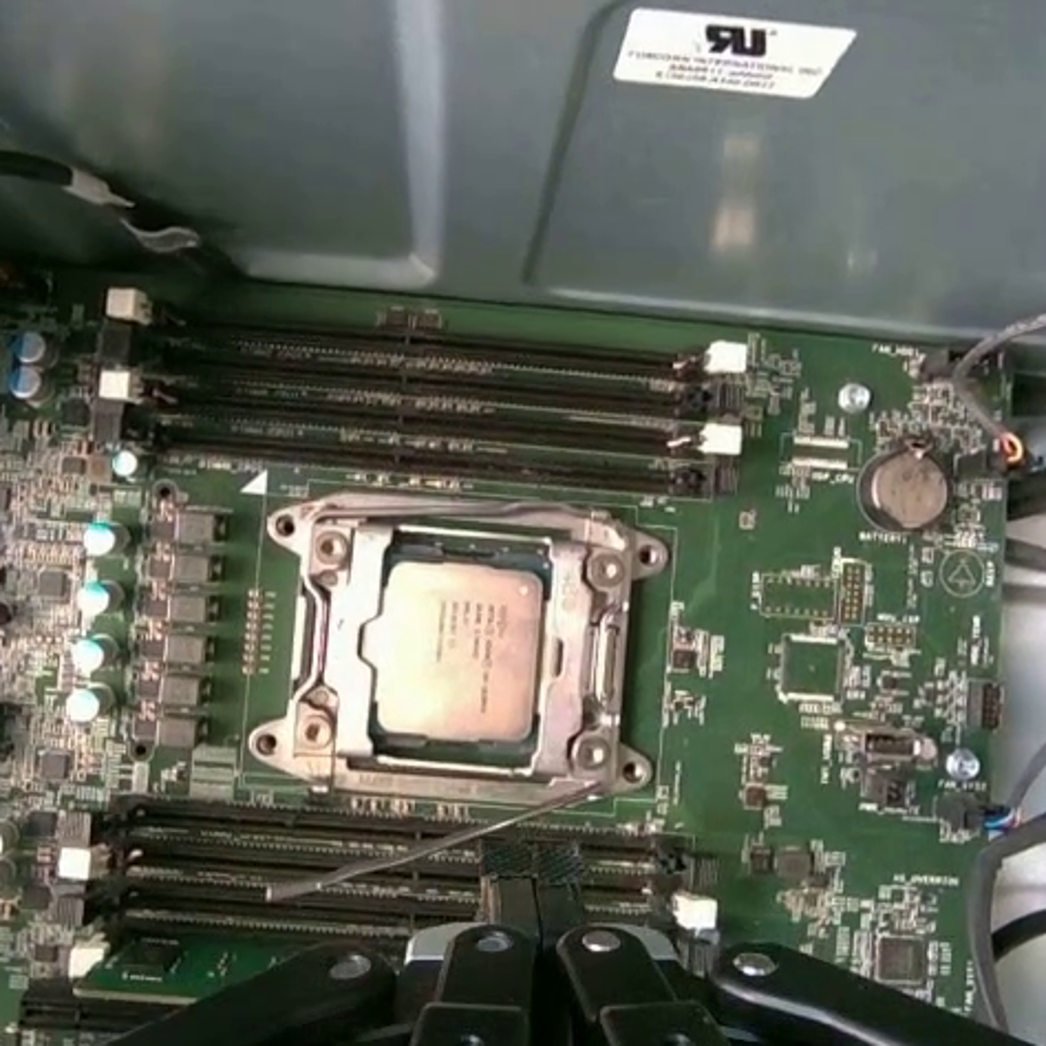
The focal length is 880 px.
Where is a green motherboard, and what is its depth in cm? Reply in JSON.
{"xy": [808, 682], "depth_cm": 22.8}
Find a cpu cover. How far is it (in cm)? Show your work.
Pixel: (325, 641)
Endpoints: (300, 639), (623, 666)
Size in the image = sqrt((623 - 300)**2 + (666 - 639)**2) = 324 px
Physical size ~ 8.2 cm
Depth = focal length * physical size / size in the image = 880 * 8.2 / 324 = 22.3 cm
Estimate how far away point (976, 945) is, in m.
0.221
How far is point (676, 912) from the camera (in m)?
0.209
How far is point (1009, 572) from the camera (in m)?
0.247
